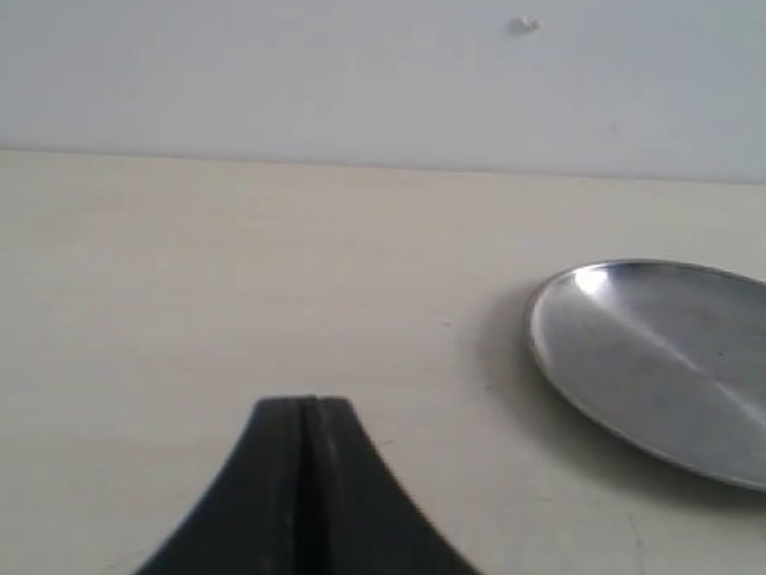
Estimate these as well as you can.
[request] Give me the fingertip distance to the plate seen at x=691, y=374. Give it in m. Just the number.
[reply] 0.407
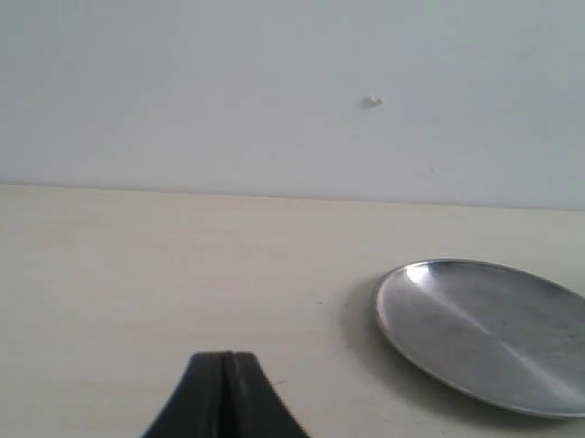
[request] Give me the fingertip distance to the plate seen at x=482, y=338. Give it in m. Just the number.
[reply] 0.404
